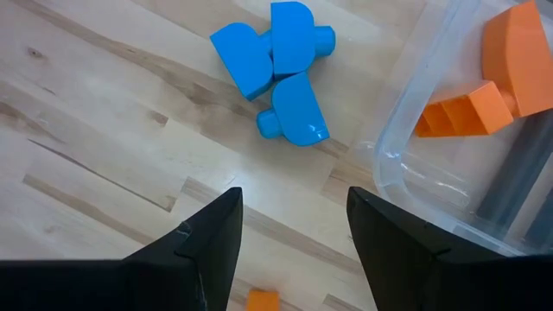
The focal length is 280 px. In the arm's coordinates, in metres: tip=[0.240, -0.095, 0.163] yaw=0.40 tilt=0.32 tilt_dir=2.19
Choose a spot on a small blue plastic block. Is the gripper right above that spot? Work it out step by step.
Small blue plastic block: at (292, 120)
Spot straight below the gripper: (298, 164)
Error right in the image ≈ -0.006 m
Error up in the image ≈ 0.042 m
Image right, in the arm's axes = (cos(yaw), sin(yaw)) = (cos(0.40), sin(0.40)) = (0.921, 0.389)
Image up, in the arm's axes = (-sin(yaw), cos(yaw)) = (-0.389, 0.921)
Move = error right · image right + error up · image up = -0.006 · (0.921, 0.389) + 0.042 · (-0.389, 0.921) = (-0.022, 0.036) m
Target = tip + move = (0.240, -0.095) + (-0.022, 0.036) = (0.218, -0.059) m
Length of the move = √((-0.022)² + 0.036²) = 0.042 m
Lined up (within 0.02 m)? 0.042 ≥ 0.02, so no
